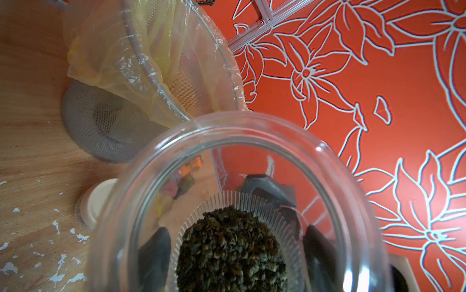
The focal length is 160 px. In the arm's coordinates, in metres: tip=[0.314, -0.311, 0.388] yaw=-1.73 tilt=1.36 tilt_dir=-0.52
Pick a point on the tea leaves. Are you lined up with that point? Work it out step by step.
Tea leaves: at (229, 252)
Going straight down, the gripper lands at: (24, 264)
Error right in the picture ≈ -0.018 m, ignoring height (the point only appears right of the landing spot because of the viewpoint)
Error up in the picture ≈ -0.011 m, ignoring height (the point only appears above the landing spot because of the viewpoint)
Picture right, in the arm's axes = (cos(yaw), sin(yaw)) = (cos(-1.73), sin(-1.73)) = (-0.159, -0.987)
Picture up, in the arm's axes = (-sin(yaw), cos(yaw)) = (0.987, -0.159)
Move = error right × picture right + error up × picture up = -0.018 × (-0.159, -0.987) + (-0.011) × (0.987, -0.159) = (-0.008, 0.020) m
New position = tip + move = (0.314, -0.311) + (-0.008, 0.020) = (0.306, -0.291) m
Distance to move = √((-0.008)² + 0.020²) = 0.022 m
Lined up (within 0.02 m)? 0.022 ≥ 0.02, so no
